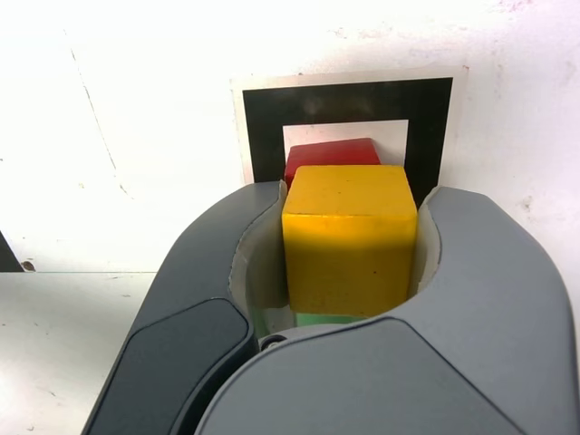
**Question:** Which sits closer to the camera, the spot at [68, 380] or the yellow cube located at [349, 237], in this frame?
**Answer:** the yellow cube located at [349, 237]

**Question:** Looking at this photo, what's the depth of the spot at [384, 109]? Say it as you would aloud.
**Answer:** seventeen centimetres

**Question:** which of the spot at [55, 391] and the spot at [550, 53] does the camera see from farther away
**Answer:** the spot at [55, 391]

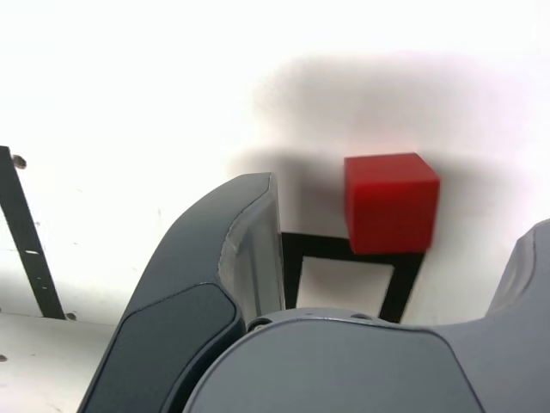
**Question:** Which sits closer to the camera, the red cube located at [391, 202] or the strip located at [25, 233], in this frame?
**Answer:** the red cube

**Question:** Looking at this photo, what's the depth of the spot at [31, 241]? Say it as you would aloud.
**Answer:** twenty-four centimetres

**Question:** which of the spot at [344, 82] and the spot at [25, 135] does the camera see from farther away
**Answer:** the spot at [25, 135]

